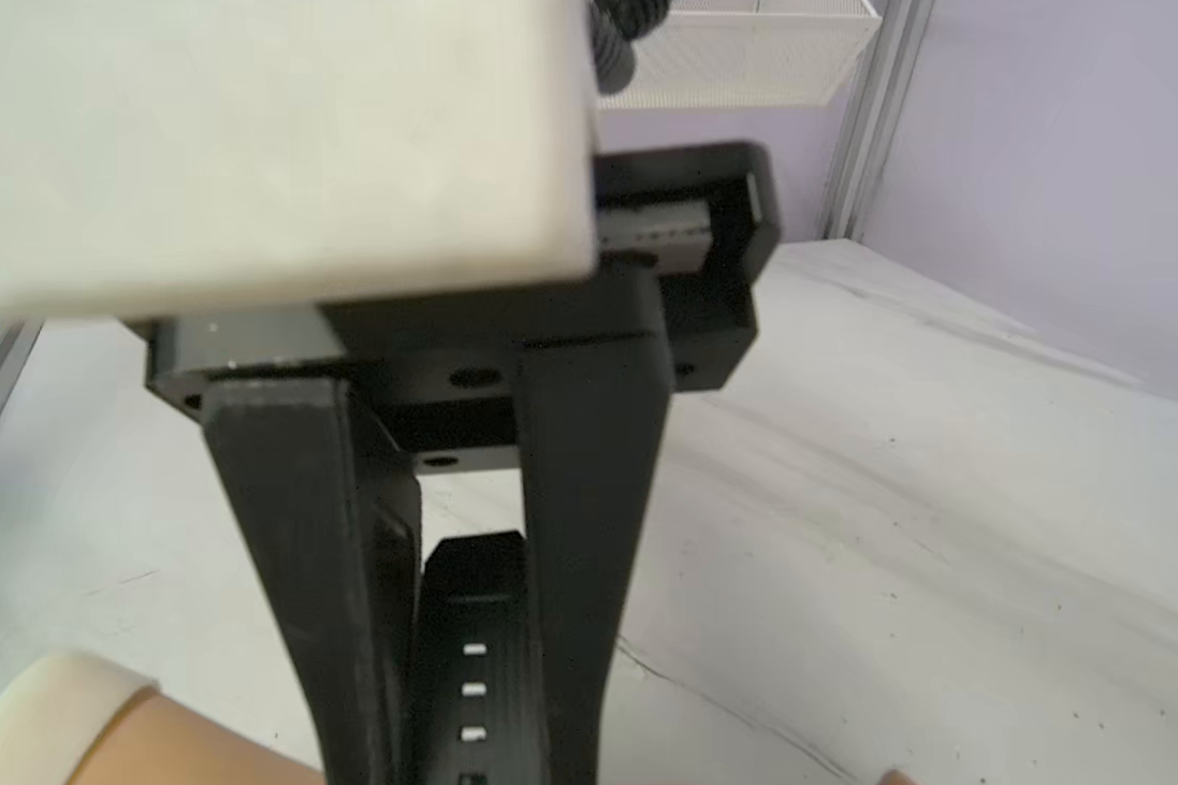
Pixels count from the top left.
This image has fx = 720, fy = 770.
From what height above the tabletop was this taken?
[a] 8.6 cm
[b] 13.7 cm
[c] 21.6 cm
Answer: [c] 21.6 cm
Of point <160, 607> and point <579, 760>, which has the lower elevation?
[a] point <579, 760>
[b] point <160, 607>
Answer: [b] point <160, 607>
